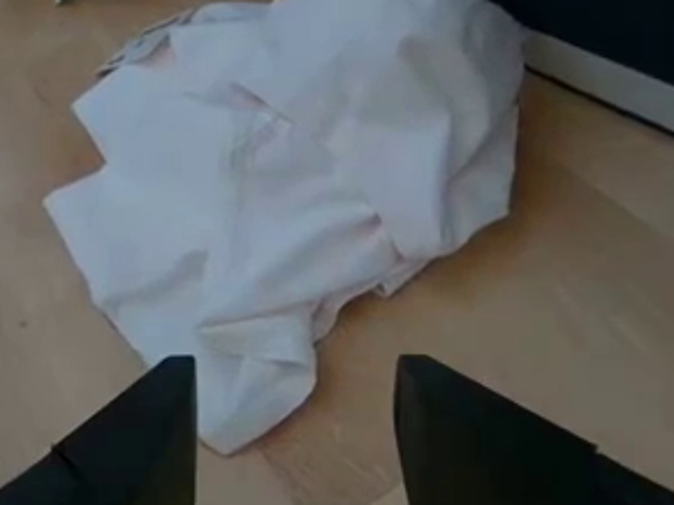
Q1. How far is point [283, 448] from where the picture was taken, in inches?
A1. 8.0 inches

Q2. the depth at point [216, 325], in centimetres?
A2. 21.0 centimetres

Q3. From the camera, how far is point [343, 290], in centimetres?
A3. 21.8 centimetres

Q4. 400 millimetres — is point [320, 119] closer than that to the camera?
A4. yep

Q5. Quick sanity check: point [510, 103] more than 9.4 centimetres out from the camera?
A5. yep

